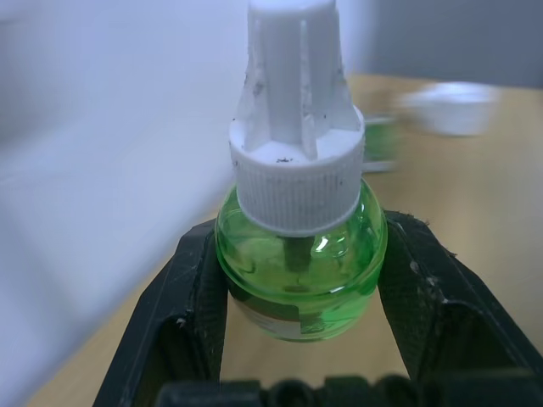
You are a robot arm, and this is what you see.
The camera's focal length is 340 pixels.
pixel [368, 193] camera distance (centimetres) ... 7.7
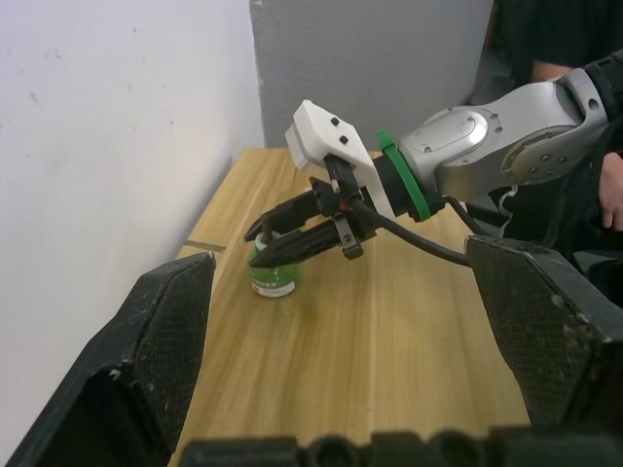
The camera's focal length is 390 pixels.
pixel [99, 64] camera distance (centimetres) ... 27.4
